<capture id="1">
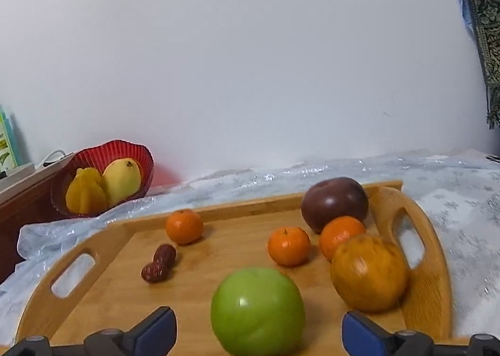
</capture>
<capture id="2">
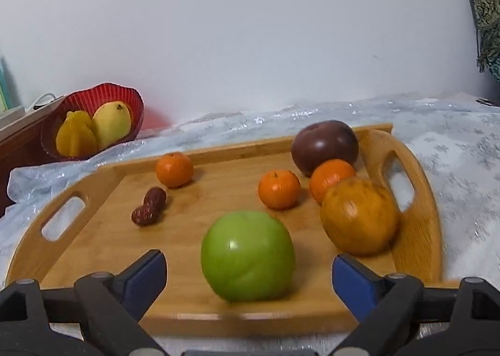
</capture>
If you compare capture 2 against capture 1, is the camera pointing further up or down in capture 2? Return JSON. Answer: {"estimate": "down"}
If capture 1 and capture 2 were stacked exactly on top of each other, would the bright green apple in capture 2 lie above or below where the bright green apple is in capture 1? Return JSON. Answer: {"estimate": "above"}
